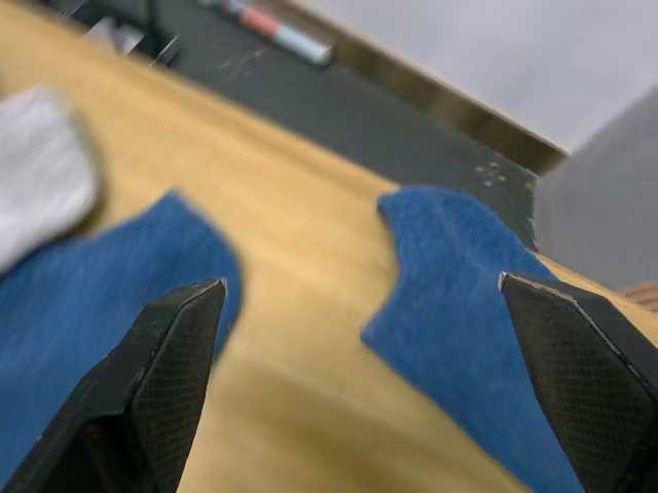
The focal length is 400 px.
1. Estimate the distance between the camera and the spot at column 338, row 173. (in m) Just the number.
0.195
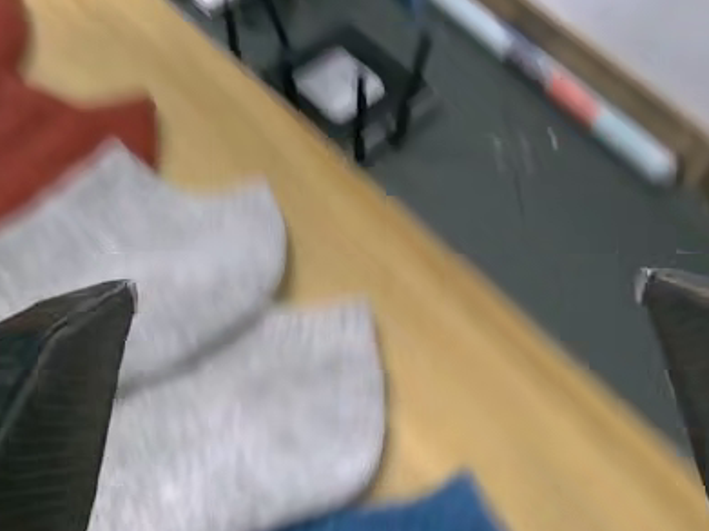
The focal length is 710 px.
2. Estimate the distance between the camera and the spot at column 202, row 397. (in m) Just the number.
0.232
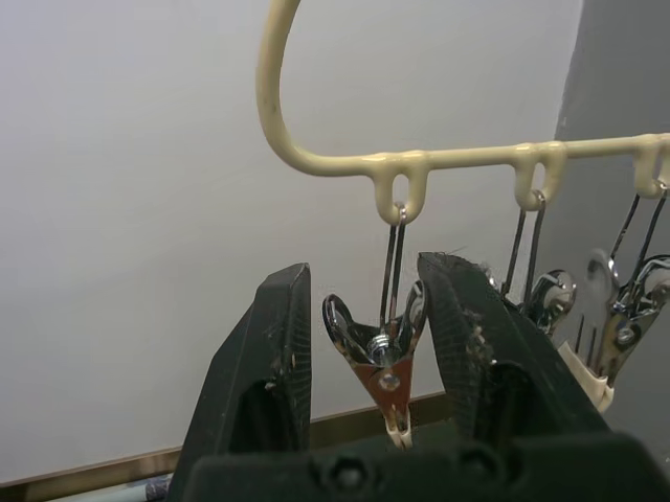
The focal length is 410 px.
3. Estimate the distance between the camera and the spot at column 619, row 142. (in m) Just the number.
0.131
